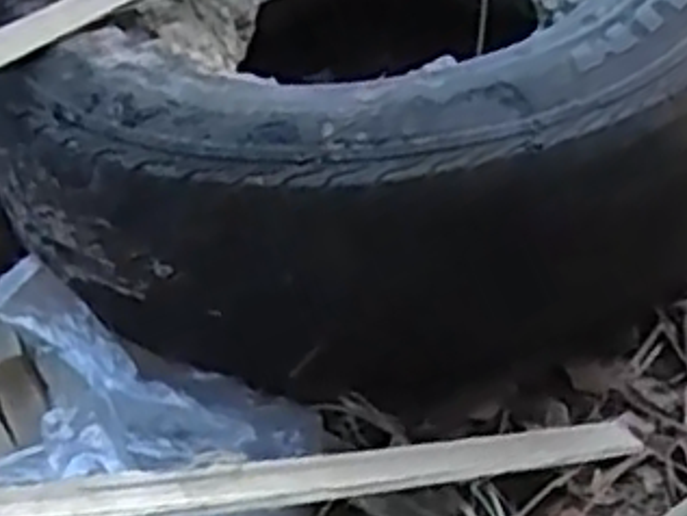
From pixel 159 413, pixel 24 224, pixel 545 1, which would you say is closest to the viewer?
pixel 159 413

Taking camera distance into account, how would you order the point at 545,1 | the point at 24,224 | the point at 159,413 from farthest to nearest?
the point at 545,1 → the point at 24,224 → the point at 159,413

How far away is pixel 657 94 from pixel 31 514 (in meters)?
0.40

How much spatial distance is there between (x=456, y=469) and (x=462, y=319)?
91mm

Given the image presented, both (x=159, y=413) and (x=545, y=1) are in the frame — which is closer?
(x=159, y=413)

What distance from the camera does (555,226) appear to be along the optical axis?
68.5cm

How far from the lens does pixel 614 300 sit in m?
0.76

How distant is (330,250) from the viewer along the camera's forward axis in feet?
2.23

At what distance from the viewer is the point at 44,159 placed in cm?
72.3

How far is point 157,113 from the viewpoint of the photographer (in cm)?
69.0

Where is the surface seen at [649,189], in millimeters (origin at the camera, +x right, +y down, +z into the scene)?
(173, -39, 677)

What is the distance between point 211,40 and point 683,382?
404 mm

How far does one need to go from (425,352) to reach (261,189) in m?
0.15

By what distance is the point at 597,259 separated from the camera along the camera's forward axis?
711 millimetres

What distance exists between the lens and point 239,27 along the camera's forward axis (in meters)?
0.92

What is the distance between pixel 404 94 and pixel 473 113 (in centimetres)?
4.3

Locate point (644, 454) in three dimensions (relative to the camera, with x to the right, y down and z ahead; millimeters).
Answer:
(180, 117, 723)

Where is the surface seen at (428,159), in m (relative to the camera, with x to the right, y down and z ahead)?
(0.046, -0.053, 0.646)

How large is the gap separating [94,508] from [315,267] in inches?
6.97

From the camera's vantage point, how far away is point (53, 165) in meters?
0.72

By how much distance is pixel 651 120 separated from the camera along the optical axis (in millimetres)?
670
